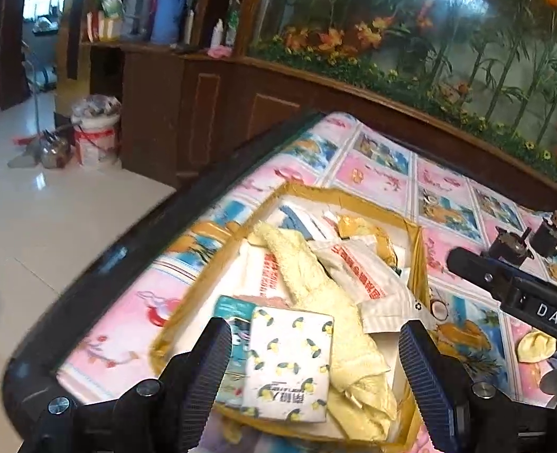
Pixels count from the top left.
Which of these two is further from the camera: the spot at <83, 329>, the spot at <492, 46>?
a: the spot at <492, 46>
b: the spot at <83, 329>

a

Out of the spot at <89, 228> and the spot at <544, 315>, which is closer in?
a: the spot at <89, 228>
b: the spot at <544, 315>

b

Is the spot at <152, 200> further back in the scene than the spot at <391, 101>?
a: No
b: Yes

b

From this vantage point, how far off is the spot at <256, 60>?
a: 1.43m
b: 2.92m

a

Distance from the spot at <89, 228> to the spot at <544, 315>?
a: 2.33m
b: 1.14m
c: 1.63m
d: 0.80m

c

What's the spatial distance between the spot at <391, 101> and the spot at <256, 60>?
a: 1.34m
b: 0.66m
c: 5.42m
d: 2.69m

b

